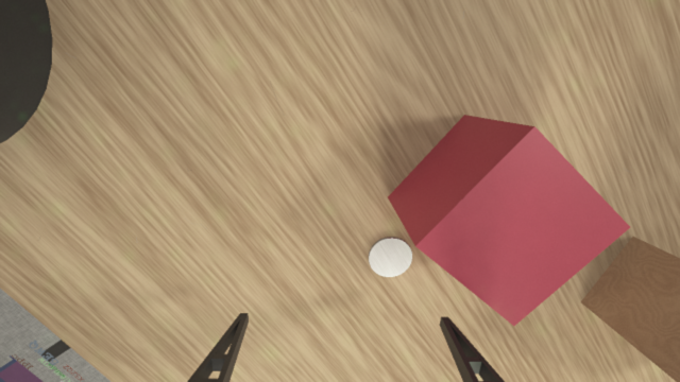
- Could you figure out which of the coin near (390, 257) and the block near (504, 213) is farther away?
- The coin.
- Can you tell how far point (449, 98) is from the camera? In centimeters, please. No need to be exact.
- Roughly 14 centimeters.
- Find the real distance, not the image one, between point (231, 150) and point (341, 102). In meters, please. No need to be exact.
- Roughly 0.05 meters.
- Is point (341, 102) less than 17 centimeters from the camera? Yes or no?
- Yes.
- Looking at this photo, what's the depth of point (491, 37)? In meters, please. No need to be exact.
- Roughly 0.13 meters.
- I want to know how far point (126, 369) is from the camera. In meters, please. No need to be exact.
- Roughly 0.17 meters.
